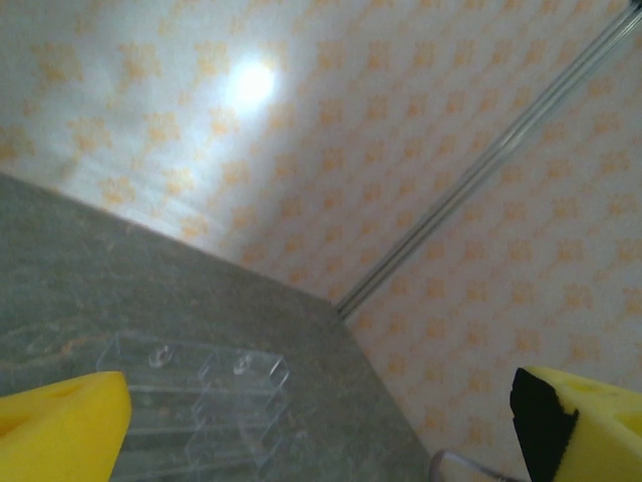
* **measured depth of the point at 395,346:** 935 mm
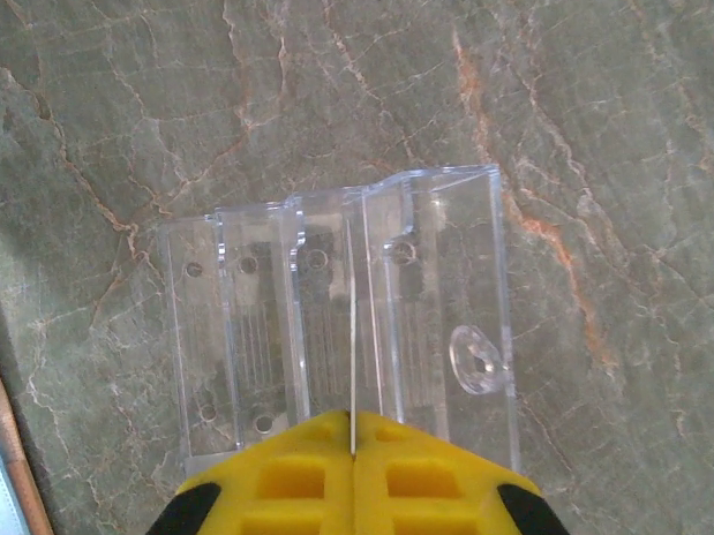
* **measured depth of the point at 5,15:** 178 mm
